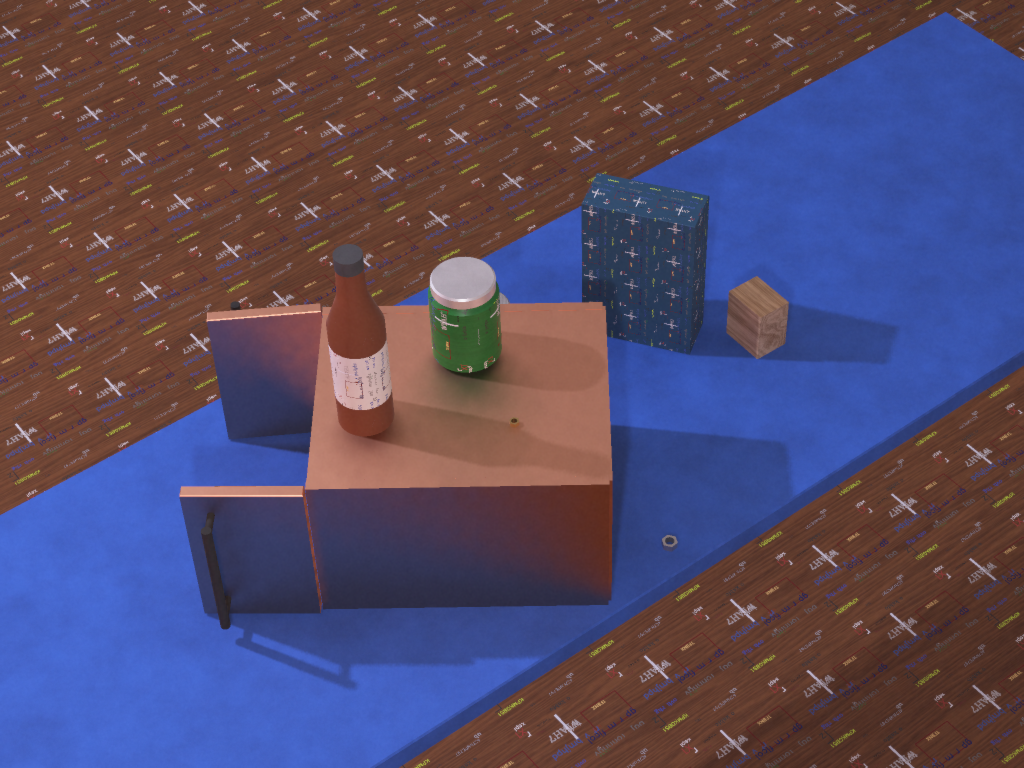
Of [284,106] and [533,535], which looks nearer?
[533,535]

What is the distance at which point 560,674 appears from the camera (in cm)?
317.5

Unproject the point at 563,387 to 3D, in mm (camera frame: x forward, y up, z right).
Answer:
(2232, -4, 55)

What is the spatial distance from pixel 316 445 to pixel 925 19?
2.517 metres

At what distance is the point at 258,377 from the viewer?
2.391 m

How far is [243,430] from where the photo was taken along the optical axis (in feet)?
8.043

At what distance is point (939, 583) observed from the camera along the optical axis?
3.276m

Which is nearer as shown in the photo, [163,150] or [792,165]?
[792,165]

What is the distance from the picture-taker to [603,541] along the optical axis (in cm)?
219.8

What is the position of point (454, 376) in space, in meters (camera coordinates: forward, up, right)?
(2.248, 0.008, -0.062)

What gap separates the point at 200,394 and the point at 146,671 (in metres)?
1.422

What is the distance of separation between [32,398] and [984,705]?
168.5cm

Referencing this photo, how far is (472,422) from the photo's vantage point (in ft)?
7.217

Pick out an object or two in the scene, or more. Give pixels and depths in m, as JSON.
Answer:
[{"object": "block", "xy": [757, 317], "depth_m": 2.487}, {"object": "box", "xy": [645, 260], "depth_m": 2.454}]

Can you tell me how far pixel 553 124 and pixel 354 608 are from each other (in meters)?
1.993

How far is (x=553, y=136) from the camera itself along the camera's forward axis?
4080mm

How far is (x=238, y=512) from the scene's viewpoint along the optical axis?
7.073 feet

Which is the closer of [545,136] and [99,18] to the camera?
[545,136]
